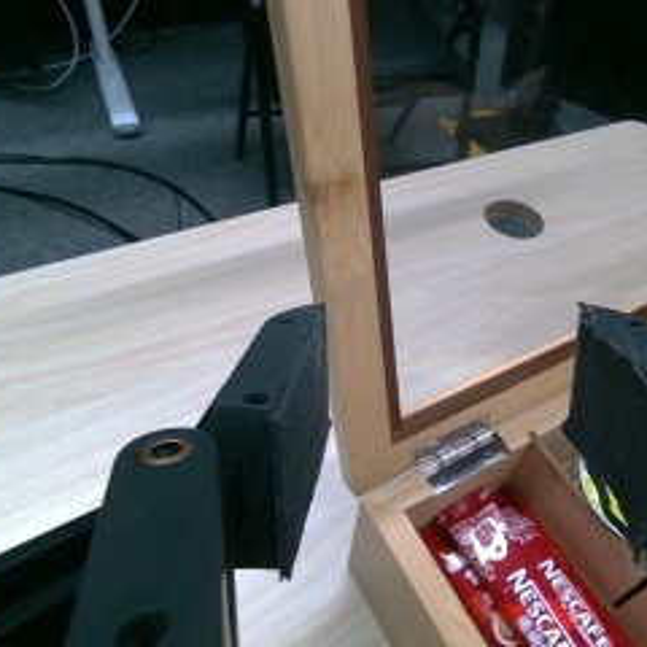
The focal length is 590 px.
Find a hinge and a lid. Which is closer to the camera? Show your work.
Hinge: pixel (465, 451), depth ≈ 24.3 cm
Lid: pixel (462, 252), depth ≈ 21.7 cm
Compare the depths: 21.7 < 24.3
Closer to the camera: lid
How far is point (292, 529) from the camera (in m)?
0.082
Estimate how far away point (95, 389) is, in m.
0.323
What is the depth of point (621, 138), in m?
0.243
